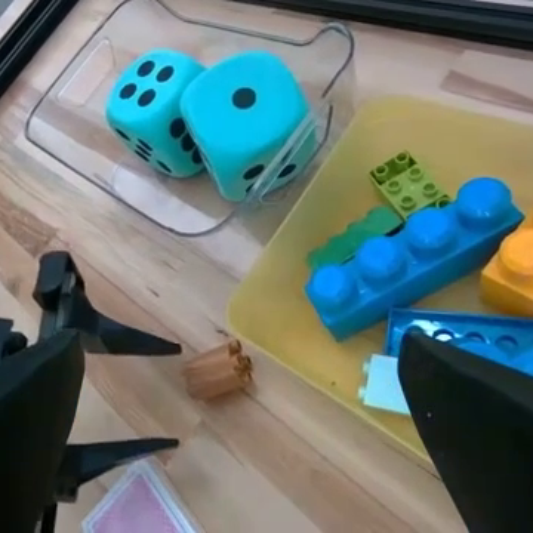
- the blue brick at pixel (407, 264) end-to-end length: 12 centimetres
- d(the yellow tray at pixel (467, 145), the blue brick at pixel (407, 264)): 9 centimetres
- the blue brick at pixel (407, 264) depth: 28 centimetres
